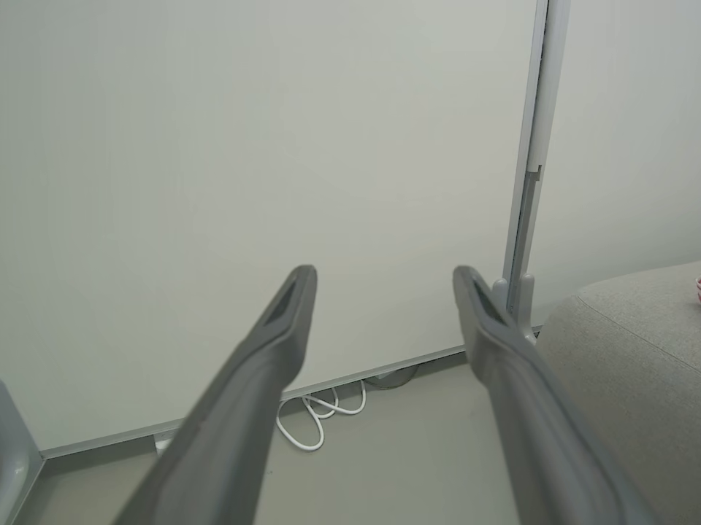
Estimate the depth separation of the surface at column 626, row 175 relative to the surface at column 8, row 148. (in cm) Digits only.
29

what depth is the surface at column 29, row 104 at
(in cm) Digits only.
49

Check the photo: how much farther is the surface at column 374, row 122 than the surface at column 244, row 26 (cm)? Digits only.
9

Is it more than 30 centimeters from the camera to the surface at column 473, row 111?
yes

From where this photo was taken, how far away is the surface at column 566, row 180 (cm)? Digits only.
75

